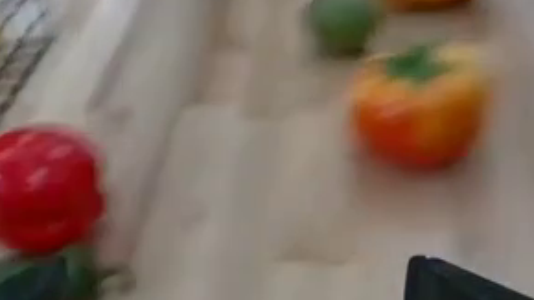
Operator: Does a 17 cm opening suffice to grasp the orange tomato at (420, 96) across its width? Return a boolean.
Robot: true
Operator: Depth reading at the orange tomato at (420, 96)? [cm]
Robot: The distance from the camera to the orange tomato at (420, 96) is 32.5 cm.
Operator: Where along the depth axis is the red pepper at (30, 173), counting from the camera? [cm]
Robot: The photo places the red pepper at (30, 173) at a depth of 34.4 cm.
